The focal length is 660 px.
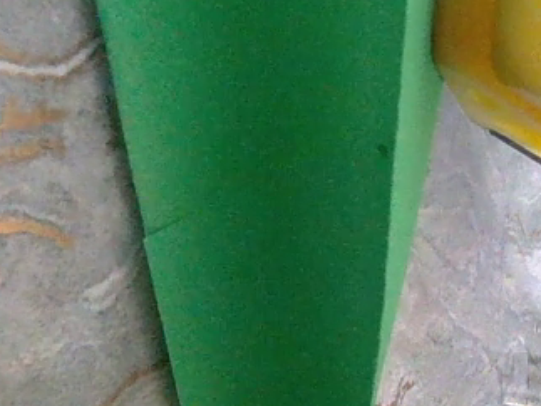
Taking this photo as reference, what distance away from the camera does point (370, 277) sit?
7.2 centimetres

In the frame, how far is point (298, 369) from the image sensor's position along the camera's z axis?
0.079 metres

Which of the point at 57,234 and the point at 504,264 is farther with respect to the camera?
the point at 504,264

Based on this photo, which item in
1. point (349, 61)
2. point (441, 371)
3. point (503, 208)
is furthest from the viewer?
point (503, 208)

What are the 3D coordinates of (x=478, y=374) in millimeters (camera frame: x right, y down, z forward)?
(52, 43, 158)

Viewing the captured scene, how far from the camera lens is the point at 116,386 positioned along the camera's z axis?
0.233ft

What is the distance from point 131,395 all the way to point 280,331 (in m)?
0.018

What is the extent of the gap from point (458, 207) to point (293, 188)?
3.22 inches

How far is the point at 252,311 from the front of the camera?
7.6cm

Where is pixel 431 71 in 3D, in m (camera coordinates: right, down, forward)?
(0.017, -0.014, 0.070)

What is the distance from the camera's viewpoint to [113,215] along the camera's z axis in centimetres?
7.0

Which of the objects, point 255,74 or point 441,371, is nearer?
point 255,74

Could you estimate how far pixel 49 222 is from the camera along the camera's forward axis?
2.53 inches

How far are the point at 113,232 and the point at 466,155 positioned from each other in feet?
0.317

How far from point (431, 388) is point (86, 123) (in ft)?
0.321

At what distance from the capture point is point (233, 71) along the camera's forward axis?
67mm

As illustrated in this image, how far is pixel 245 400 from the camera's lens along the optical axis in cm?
7.8

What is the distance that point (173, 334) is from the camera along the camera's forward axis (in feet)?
0.241

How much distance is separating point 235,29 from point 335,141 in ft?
0.048

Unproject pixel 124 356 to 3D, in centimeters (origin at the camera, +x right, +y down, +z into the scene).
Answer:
(-1.5, 1.6, 7.2)

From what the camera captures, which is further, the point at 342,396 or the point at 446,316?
the point at 446,316

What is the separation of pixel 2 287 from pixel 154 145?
0.020 meters

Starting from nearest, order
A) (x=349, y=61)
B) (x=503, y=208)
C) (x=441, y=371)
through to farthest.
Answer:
(x=349, y=61)
(x=441, y=371)
(x=503, y=208)
